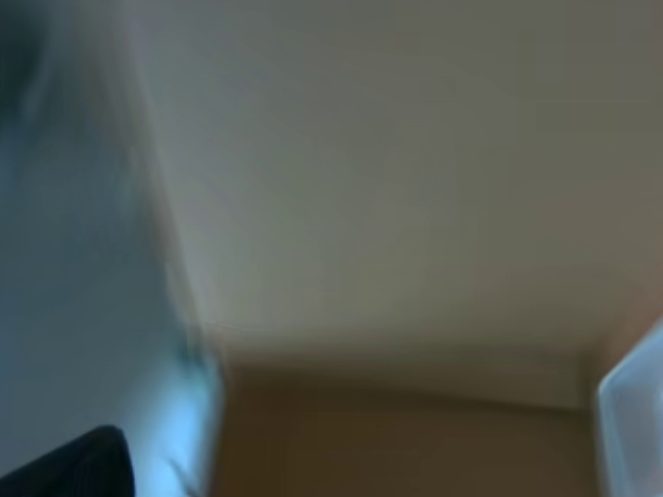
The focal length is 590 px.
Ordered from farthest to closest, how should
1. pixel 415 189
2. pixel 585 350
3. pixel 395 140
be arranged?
pixel 585 350 > pixel 415 189 > pixel 395 140

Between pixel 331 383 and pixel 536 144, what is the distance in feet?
2.05

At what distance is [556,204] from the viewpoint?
74.1cm

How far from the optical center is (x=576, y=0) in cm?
51.2

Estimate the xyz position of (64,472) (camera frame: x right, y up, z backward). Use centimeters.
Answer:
(-3.4, -2.9, -8.2)

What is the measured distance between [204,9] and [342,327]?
25.23 inches

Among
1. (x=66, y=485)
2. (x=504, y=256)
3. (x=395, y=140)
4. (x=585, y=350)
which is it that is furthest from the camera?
(x=585, y=350)

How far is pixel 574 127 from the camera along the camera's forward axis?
25.01 inches

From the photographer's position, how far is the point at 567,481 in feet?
3.32

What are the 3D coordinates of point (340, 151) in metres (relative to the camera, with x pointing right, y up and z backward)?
(0.013, 0.117, -0.713)

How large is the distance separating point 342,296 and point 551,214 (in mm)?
379

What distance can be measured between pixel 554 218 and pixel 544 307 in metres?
0.24

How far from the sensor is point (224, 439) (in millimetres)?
1019

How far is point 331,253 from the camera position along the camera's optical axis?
35.19 inches

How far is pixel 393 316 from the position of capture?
40.49 inches

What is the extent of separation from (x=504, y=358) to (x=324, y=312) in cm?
36.6

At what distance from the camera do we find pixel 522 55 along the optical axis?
0.57 meters

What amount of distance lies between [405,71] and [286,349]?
694 mm

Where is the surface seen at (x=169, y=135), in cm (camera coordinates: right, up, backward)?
(-18.8, 13.5, -73.0)

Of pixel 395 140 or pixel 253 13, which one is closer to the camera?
pixel 253 13

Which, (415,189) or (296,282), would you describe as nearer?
(415,189)

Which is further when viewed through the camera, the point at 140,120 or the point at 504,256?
the point at 504,256

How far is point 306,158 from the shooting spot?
2.407 feet
